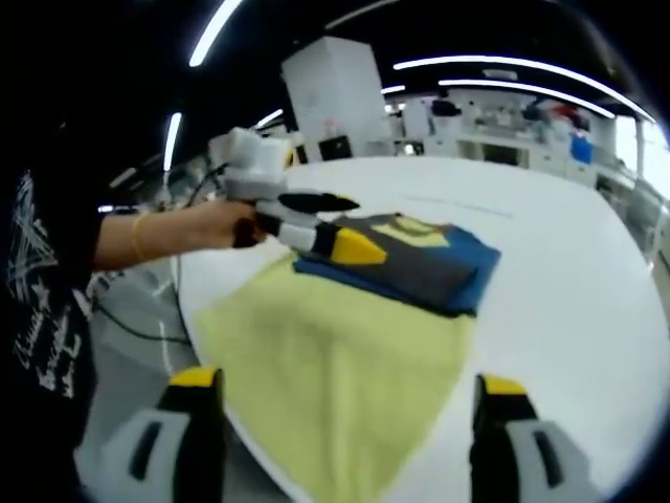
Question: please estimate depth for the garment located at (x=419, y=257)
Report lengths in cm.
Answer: Somewhere near 31.4 cm.

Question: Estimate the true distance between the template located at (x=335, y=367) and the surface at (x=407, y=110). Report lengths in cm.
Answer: That's roughly 264.5 cm.

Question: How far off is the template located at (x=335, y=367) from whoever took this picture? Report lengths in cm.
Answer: That's 20.9 cm.

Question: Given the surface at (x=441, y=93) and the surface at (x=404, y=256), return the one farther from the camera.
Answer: My answer is the surface at (x=441, y=93).

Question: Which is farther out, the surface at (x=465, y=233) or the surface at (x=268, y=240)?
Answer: The surface at (x=268, y=240), I'd say.

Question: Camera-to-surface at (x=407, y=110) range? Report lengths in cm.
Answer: Looks like 192.0 cm.

